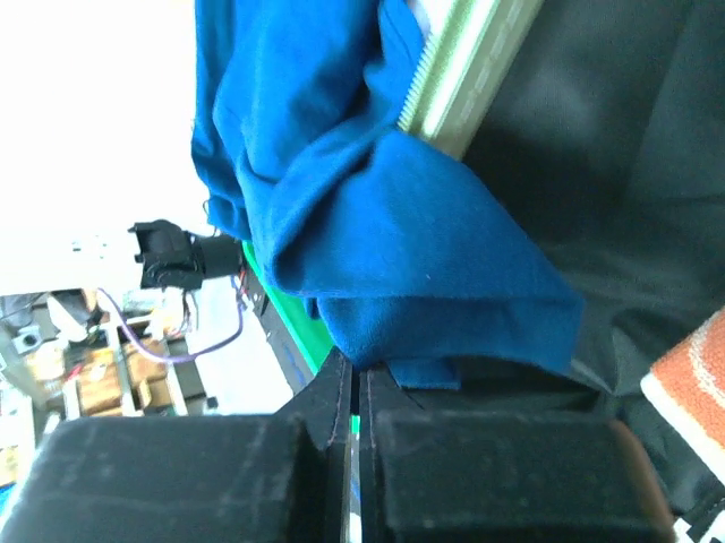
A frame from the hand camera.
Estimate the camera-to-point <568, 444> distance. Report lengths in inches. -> 1.2 inches
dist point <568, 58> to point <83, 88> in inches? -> 30.7 inches
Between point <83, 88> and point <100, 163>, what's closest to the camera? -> Point <83, 88>
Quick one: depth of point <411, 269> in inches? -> 4.8 inches
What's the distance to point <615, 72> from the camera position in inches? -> 5.5 inches
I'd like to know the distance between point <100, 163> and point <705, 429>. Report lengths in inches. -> 36.2 inches
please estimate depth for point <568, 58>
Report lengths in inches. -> 5.6 inches
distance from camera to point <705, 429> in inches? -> 5.3 inches
